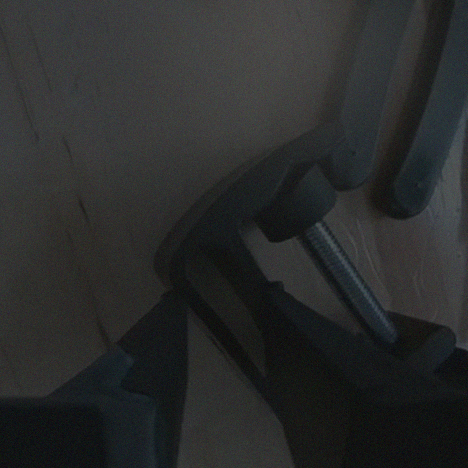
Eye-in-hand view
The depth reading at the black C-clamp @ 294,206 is 10 cm.
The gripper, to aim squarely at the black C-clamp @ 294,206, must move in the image up.
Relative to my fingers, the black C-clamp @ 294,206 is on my right.
